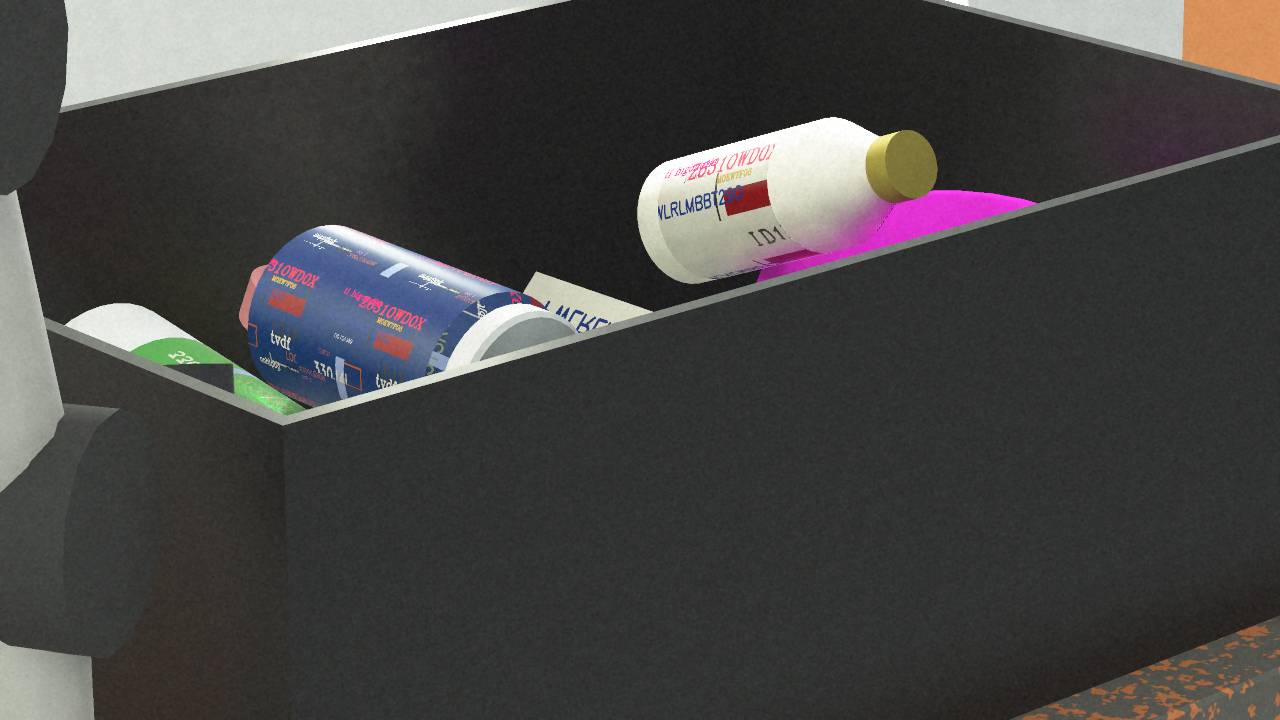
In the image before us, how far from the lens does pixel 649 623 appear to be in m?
1.700

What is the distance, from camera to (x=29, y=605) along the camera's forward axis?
1517 millimetres

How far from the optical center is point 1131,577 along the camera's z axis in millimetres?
1888

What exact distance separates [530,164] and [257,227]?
6.43 inches

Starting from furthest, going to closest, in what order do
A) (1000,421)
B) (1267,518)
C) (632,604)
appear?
(1267,518), (1000,421), (632,604)

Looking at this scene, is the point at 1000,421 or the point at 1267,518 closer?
the point at 1000,421

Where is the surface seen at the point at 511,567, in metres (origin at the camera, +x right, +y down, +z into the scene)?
(-0.048, 0.077, 1.644)

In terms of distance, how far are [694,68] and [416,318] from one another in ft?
1.767

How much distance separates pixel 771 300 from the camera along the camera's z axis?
1702 mm

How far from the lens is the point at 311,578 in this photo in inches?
62.21

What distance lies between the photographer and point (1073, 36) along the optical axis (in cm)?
205.5

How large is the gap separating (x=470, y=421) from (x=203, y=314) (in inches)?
17.10

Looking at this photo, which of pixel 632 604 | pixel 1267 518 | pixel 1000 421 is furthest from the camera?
pixel 1267 518

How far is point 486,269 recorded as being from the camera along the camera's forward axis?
2.132 metres

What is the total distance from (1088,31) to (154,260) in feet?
12.710

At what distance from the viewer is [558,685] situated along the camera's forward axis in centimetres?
167.5

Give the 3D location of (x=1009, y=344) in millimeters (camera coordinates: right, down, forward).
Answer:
(150, -6, 1800)

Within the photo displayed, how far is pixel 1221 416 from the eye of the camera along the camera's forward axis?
6.244ft

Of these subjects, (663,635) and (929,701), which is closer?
(663,635)

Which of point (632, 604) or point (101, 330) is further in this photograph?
point (101, 330)

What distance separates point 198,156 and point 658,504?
401mm

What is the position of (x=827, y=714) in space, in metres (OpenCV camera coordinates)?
(0.075, 0.142, 1.780)

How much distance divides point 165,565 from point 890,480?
1.015 ft
